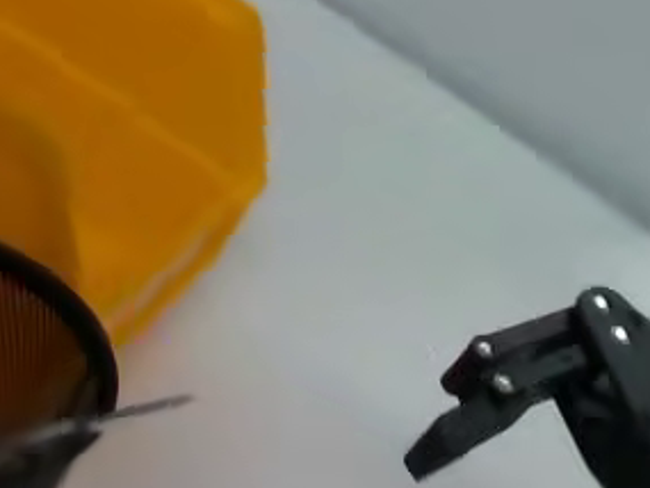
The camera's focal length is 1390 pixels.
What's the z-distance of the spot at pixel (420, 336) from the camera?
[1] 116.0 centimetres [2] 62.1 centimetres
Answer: 2
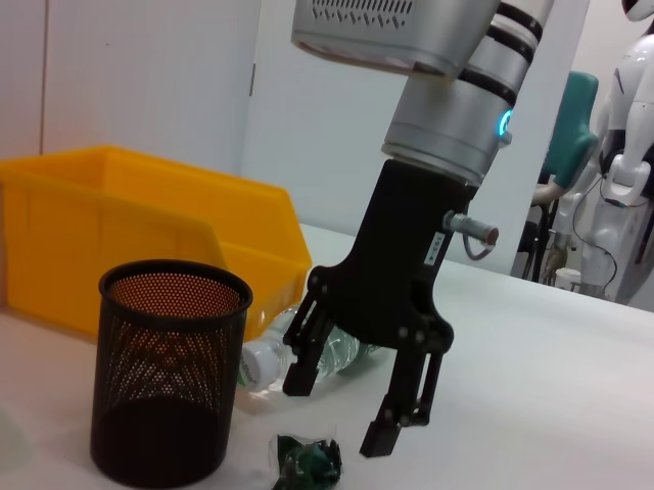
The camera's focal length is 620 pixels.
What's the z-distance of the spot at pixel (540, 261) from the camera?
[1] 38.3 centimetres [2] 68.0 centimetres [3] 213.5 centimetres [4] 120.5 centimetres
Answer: 3
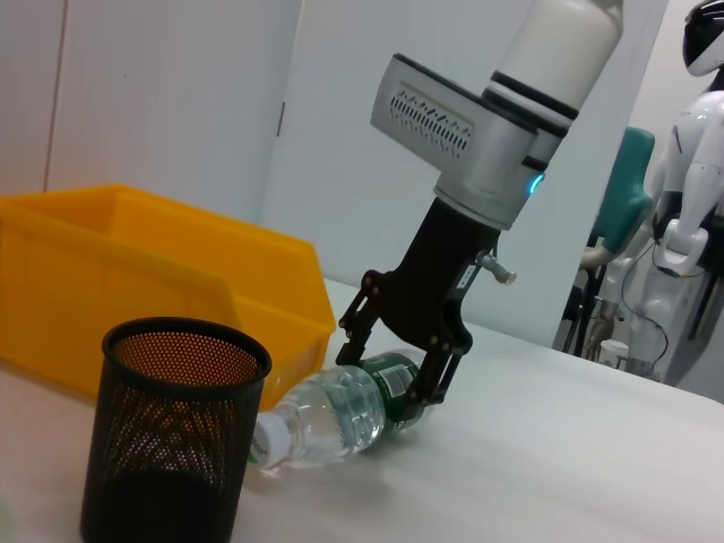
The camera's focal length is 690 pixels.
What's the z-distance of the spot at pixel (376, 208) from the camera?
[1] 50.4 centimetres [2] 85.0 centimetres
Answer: 2
